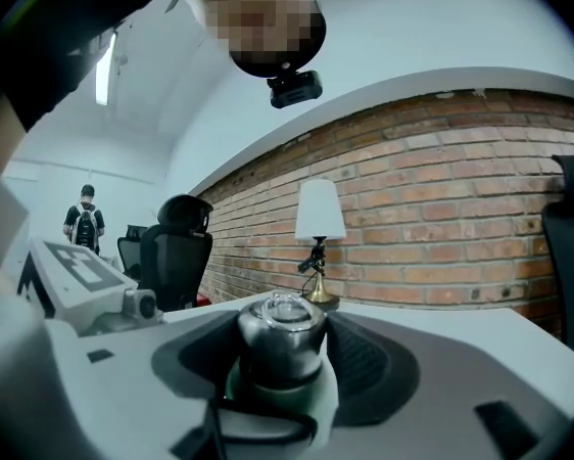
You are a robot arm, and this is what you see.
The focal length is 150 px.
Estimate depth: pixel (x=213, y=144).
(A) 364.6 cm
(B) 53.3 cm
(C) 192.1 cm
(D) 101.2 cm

D

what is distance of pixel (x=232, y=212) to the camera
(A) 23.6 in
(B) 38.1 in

B

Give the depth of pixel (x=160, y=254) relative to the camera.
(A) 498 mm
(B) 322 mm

A

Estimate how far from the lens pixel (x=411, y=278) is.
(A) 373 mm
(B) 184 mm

A

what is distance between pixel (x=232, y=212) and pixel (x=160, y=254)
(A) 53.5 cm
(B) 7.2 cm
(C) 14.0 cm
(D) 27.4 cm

A

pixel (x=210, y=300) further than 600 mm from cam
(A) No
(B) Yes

B

